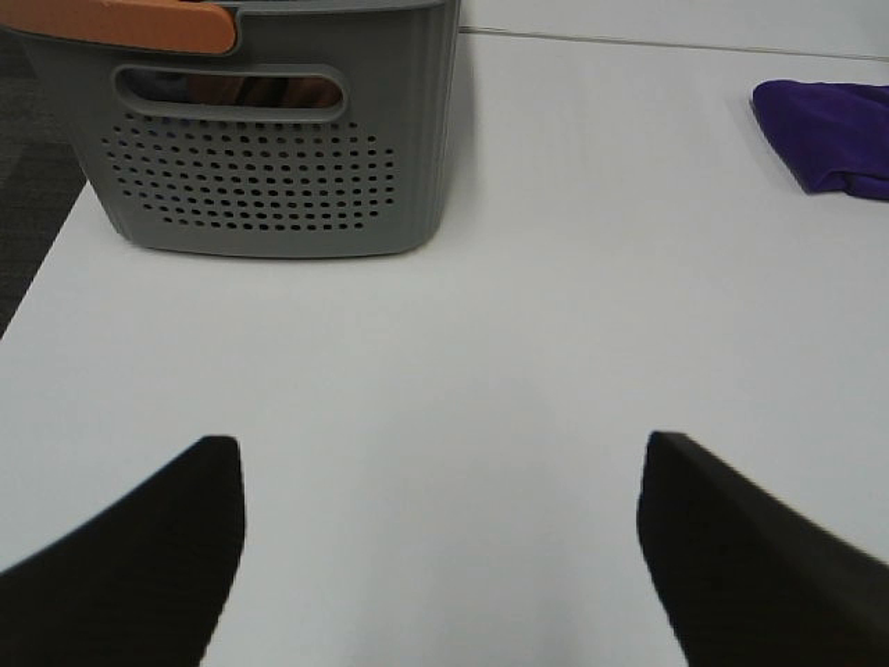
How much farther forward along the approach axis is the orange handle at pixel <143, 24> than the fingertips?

Approximately 256 mm.

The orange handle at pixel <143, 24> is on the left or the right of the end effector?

Going by the photo, left.

